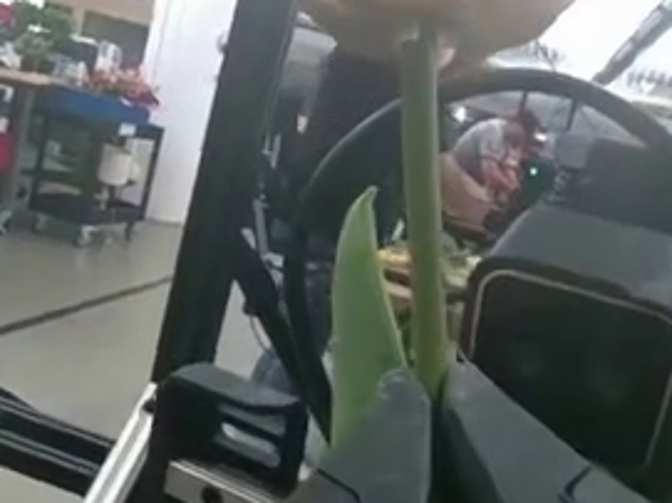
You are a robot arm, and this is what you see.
Q: Give me the range from the camera to pixel (65,83). (Unit: m)
A: 4.498 metres
Q: Which object lies further away from the lens, pixel (638,261) or pixel (385,23)?
A: pixel (638,261)
Q: From the camera's point of view, which is nearer: pixel (48,348) or pixel (162,97)?
A: pixel (48,348)
Q: Depth estimate for pixel (645,459), please. (Unit: m)
A: 0.170 metres
